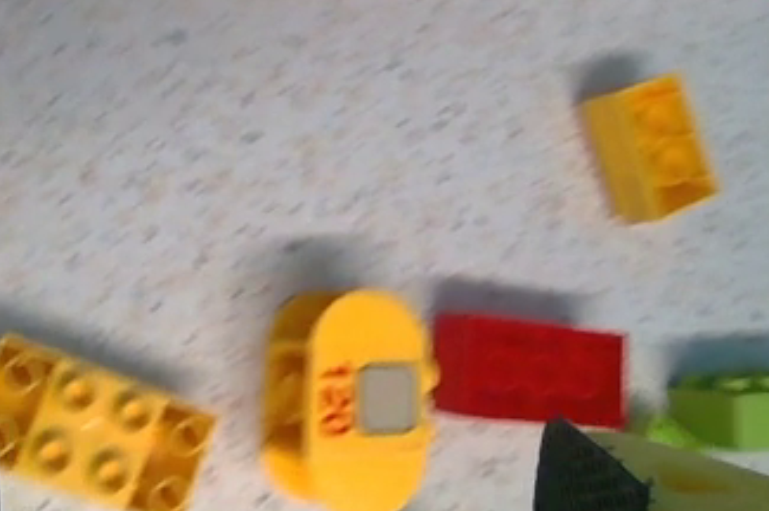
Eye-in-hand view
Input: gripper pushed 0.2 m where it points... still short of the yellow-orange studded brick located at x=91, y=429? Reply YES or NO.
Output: NO
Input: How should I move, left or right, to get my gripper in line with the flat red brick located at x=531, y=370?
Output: right
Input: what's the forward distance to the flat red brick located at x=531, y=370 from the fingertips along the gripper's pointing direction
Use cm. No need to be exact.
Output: 16 cm
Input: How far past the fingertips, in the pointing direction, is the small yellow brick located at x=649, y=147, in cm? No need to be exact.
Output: 23 cm
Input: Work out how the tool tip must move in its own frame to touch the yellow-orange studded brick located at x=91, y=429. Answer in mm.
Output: 46 mm left; 102 mm down; 109 mm forward
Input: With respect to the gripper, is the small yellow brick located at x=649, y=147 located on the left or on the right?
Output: right
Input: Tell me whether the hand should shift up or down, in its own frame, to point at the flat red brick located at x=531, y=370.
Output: down
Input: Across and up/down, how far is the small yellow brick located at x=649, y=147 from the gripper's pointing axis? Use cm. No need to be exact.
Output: 14 cm right; 8 cm down
